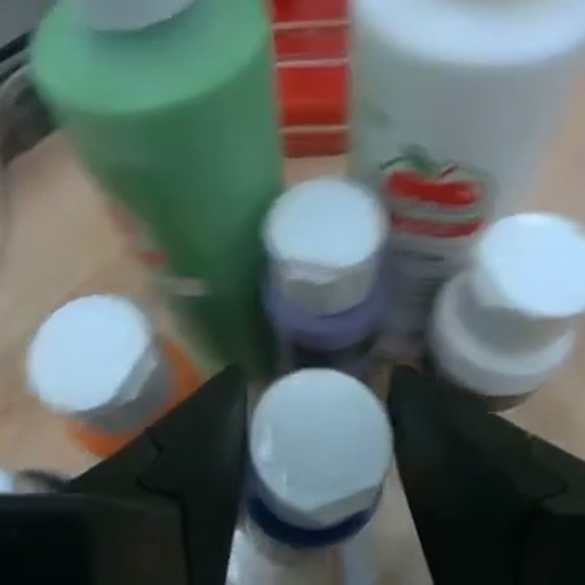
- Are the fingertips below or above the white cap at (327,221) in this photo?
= below
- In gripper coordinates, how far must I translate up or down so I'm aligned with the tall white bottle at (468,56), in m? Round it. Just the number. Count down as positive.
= -0.06
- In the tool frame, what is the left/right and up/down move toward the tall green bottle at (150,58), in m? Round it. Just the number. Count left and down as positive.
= +0.03, -0.06
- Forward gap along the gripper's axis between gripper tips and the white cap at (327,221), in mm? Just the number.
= 23
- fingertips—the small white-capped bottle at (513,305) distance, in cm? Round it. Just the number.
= 4
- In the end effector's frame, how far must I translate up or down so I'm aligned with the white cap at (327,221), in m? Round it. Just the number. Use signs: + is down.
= -0.03
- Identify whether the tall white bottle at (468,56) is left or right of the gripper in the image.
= right
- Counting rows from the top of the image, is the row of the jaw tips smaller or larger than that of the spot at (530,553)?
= smaller
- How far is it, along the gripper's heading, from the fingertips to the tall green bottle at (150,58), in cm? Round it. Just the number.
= 1
